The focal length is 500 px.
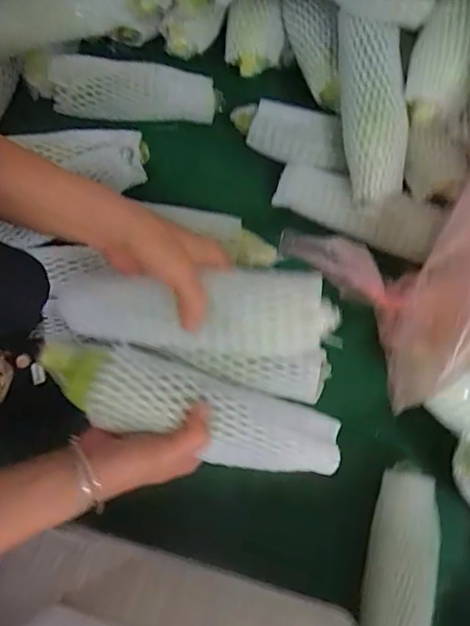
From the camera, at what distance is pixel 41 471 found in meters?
0.375

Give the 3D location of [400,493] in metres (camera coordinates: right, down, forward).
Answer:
(0.164, 0.179, 0.494)

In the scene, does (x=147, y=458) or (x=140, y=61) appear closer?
(x=147, y=458)

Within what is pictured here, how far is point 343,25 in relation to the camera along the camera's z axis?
52.1 cm

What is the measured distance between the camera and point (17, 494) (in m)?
0.365

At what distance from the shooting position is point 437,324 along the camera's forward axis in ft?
1.474

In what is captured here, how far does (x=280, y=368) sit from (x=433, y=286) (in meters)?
0.173

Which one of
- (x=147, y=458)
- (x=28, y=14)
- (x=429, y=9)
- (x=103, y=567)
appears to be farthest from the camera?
(x=28, y=14)

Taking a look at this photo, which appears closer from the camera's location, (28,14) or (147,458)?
(147,458)

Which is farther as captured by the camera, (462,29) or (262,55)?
(262,55)

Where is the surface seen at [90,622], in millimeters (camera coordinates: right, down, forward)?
(-123, 264, 425)

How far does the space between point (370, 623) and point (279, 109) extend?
551 mm

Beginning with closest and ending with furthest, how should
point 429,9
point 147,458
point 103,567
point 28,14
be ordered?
point 147,458, point 103,567, point 429,9, point 28,14

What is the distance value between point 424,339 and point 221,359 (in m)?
0.186

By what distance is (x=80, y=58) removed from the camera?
2.002 feet

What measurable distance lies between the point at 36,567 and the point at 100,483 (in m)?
0.122

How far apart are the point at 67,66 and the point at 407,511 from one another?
2.071 feet

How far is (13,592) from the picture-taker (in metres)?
0.411

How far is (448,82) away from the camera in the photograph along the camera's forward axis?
1.641 feet

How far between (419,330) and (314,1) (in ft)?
1.233

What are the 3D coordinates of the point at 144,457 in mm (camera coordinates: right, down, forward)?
(-68, 109, 376)

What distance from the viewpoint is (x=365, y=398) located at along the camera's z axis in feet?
1.917

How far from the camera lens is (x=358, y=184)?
53.7cm
